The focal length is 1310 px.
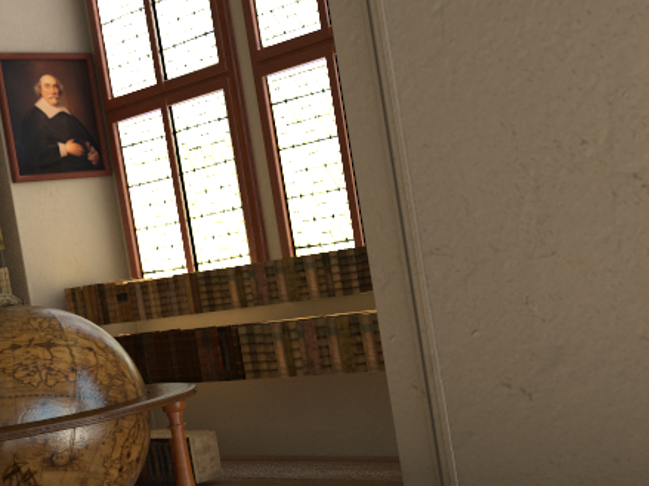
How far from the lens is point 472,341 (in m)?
6.85

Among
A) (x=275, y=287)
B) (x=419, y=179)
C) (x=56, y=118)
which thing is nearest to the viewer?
(x=419, y=179)

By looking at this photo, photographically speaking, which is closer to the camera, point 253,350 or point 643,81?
point 643,81

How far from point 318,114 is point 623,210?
3407mm

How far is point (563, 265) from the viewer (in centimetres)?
634

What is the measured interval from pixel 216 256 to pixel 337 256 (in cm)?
216

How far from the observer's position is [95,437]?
4.77m

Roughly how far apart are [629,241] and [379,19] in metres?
1.95

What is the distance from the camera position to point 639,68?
5898 millimetres

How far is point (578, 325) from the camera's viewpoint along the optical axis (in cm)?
631

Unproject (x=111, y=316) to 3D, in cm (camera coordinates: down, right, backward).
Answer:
(56, -158, -1009)

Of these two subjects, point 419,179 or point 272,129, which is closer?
point 419,179

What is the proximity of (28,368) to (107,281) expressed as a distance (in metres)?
6.18

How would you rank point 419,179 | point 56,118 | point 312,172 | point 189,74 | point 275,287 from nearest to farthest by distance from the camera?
1. point 419,179
2. point 275,287
3. point 312,172
4. point 189,74
5. point 56,118

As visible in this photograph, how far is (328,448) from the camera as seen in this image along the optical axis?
30.8 ft

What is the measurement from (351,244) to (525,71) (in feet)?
9.18

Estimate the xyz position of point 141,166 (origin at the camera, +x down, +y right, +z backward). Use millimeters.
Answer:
(-601, -1434, -10684)

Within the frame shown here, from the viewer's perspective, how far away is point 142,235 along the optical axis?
1079 centimetres

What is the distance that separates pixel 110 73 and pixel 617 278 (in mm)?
5863

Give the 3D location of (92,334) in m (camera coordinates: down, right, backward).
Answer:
(0.34, -0.85, -4.99)

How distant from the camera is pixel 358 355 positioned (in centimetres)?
805

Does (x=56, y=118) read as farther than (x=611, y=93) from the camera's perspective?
Yes

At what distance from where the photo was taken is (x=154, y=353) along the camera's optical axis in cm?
968
